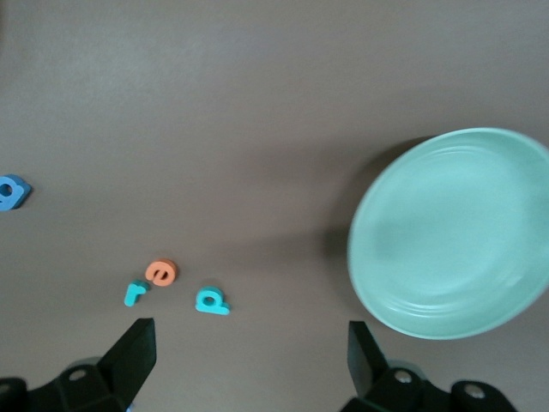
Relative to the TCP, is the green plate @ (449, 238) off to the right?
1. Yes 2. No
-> 1. Yes
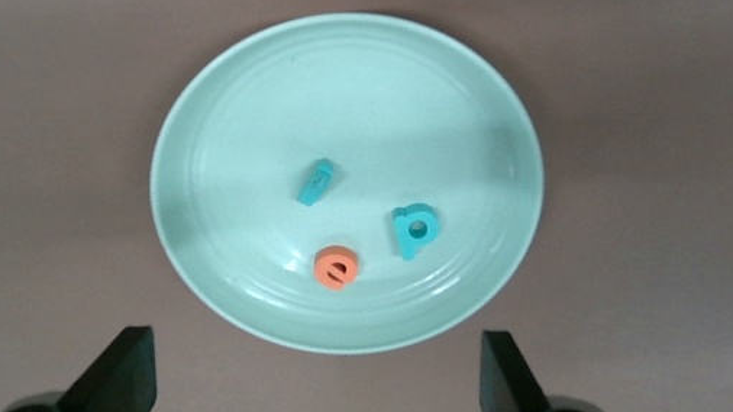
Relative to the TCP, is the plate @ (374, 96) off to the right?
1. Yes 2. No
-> 1. Yes
